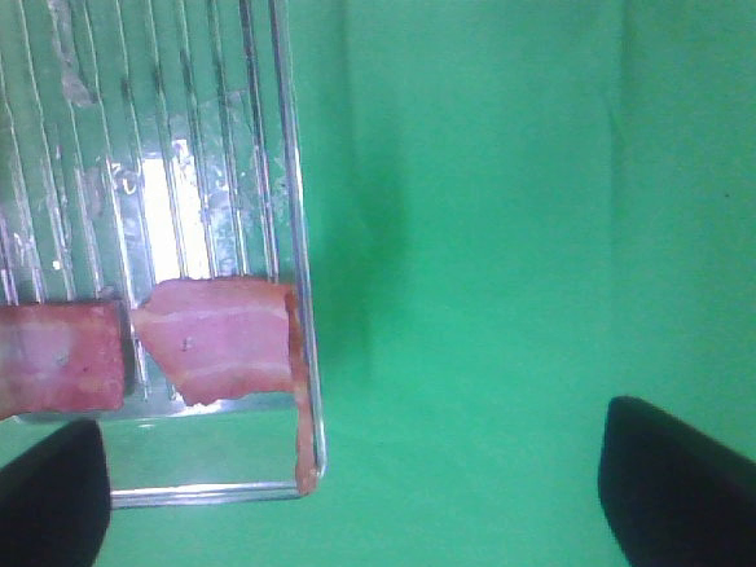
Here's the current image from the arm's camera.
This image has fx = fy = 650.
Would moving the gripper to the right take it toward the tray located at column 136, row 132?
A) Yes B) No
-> B)
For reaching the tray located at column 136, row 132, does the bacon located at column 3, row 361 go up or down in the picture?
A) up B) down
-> A)
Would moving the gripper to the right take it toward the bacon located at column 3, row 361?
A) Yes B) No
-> B)
